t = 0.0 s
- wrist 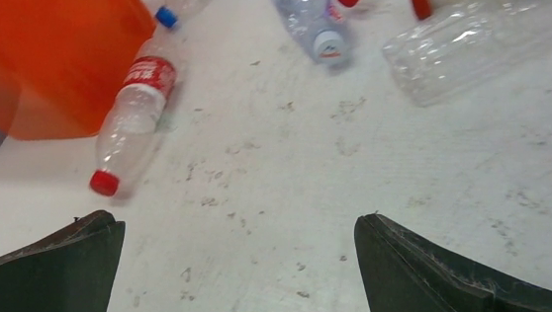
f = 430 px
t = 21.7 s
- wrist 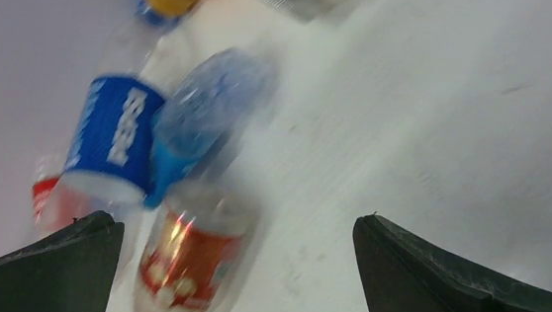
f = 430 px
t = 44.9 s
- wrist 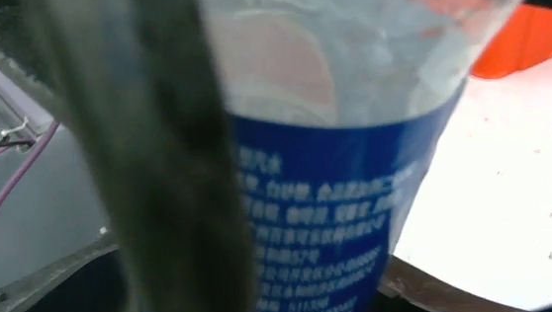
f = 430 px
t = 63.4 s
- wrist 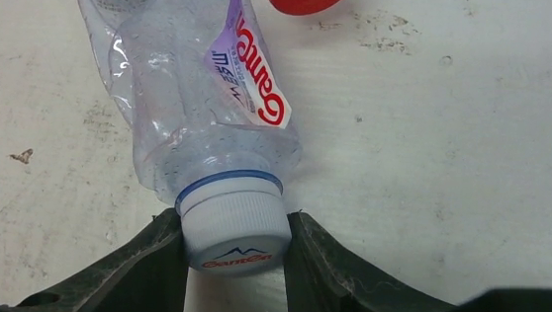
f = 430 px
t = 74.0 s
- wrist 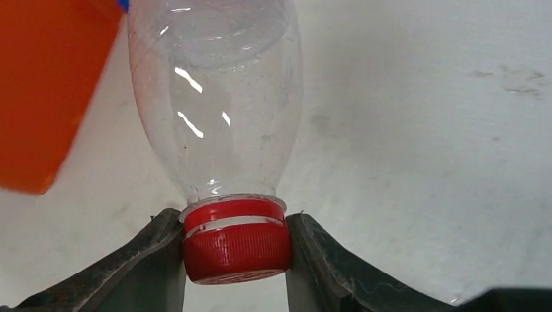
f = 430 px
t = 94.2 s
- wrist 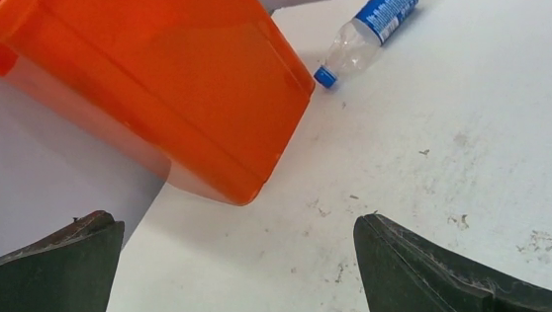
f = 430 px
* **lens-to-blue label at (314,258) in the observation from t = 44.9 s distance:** 6.5 centimetres.
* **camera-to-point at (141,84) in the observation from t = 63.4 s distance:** 14.0 centimetres.
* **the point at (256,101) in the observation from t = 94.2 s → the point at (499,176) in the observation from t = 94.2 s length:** 30.0 centimetres.
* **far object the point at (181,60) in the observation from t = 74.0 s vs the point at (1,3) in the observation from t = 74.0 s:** The point at (1,3) in the observation from t = 74.0 s.
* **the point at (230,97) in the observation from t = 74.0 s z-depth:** 12.9 centimetres.
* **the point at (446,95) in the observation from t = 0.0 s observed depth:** 40.8 centimetres.
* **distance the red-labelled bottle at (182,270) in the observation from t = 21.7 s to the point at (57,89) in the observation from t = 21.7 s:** 22.3 centimetres.
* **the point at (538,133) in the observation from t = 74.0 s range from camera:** 24.5 centimetres.
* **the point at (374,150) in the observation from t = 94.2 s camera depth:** 52.8 centimetres.
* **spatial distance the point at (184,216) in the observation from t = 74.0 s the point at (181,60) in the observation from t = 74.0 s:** 4.8 centimetres.
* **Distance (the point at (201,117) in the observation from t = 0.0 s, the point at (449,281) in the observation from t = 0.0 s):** 46.2 centimetres.
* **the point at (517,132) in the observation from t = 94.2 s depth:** 43.4 centimetres.
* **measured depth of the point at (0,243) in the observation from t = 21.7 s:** 47.6 centimetres.
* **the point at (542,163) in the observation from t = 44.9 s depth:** 44.1 centimetres.
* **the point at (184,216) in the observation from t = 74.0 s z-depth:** 12.5 centimetres.
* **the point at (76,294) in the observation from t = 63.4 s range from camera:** 7.3 centimetres.
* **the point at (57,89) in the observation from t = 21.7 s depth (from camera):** 37.1 centimetres.
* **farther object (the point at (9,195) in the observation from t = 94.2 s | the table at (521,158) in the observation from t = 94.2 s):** The point at (9,195) in the observation from t = 94.2 s.
